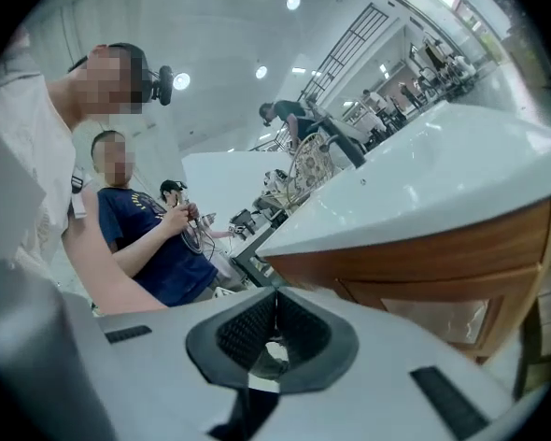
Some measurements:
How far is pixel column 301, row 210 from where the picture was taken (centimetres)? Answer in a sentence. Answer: The depth of pixel column 301, row 210 is 54.4 centimetres.
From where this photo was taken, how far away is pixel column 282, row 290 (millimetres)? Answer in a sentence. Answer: The z-distance from the camera to pixel column 282, row 290 is 99 millimetres.
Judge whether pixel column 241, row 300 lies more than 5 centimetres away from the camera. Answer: yep
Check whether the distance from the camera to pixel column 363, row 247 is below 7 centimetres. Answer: nope
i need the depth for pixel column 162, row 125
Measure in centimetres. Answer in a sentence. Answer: The camera is separated from pixel column 162, row 125 by 144.4 centimetres.
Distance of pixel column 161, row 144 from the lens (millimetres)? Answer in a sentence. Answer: The range from the camera to pixel column 161, row 144 is 1679 millimetres.
